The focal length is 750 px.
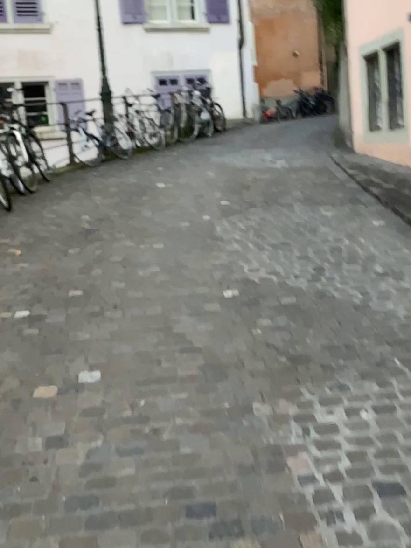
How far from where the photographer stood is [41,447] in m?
2.70

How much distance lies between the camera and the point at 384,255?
15.5 ft

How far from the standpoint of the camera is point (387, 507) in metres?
2.25

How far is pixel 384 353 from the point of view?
333 cm

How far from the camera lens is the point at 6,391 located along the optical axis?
10.4 ft

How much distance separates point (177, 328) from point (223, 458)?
1.29 meters

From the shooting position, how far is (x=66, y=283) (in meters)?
4.62

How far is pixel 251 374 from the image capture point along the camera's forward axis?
322cm

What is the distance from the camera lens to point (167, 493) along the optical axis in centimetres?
240

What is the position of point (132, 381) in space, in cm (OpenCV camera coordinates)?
(-31, 45, 322)

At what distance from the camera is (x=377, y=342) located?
3.45 meters

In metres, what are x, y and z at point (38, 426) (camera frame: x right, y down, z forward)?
(-0.62, 0.56, 2.85)

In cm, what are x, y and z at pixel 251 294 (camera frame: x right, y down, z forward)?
(26, 11, 425)
